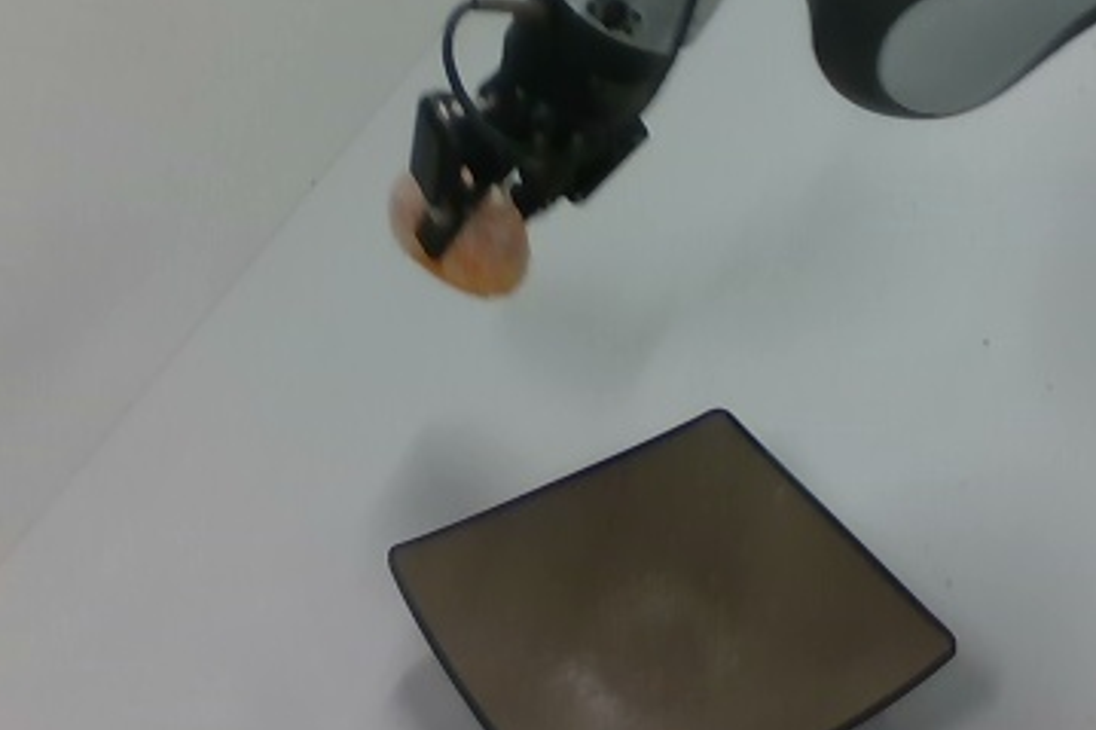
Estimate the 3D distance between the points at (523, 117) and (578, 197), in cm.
8.8
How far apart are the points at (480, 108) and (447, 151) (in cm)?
2.7
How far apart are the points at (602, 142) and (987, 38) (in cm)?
26.3
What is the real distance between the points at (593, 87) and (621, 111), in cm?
2.6
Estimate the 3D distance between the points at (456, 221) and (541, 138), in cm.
7.1
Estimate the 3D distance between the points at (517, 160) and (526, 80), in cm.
5.3
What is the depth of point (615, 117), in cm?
90.1
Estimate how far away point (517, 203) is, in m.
0.991
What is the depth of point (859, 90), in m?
0.793
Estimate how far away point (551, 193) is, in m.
0.975
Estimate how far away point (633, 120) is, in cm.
97.1
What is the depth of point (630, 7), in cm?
84.2
